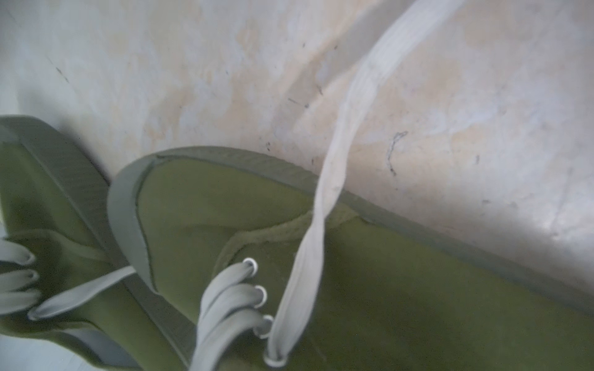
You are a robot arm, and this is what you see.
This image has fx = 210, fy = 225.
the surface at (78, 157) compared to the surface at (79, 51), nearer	The surface at (79, 51)
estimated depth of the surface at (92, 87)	139 millimeters
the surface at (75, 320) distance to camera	148 millimeters
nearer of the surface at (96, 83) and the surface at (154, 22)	The surface at (154, 22)
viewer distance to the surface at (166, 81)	114 millimeters
